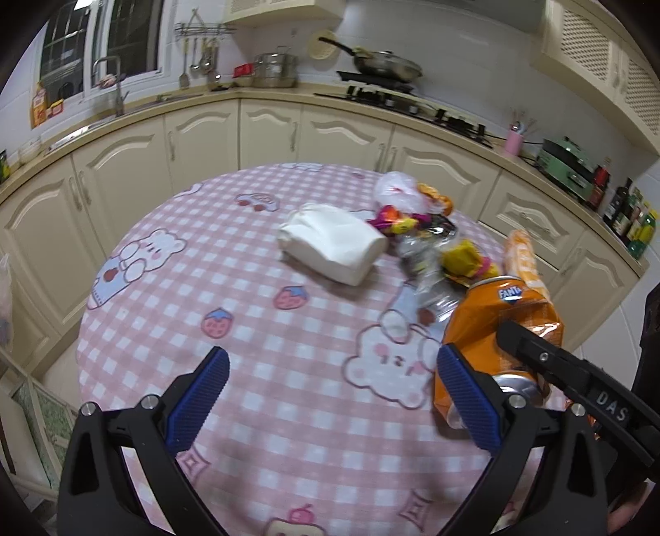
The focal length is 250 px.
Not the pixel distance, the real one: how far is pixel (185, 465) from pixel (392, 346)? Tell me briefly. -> The distance from pixel (185, 465) to pixel (392, 346) is 177 millimeters.
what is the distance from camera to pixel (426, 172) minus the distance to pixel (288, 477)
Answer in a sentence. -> The depth gap between pixel (288, 477) and the farther pixel (426, 172) is 695 millimeters.
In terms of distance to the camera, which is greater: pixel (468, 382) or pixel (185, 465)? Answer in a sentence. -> Between pixel (468, 382) and pixel (185, 465), the one lying at greater depth is pixel (185, 465).
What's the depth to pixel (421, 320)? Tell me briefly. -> Judging by eye, pixel (421, 320) is 218 millimeters from the camera.
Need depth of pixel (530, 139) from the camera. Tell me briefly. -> The distance between the lens and pixel (530, 139) is 824 millimeters.
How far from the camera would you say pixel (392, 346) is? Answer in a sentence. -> The estimated depth of pixel (392, 346) from the camera is 195 millimeters.
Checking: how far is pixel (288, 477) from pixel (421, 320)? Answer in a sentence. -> The segment joining pixel (288, 477) and pixel (421, 320) has a length of 169 millimeters.
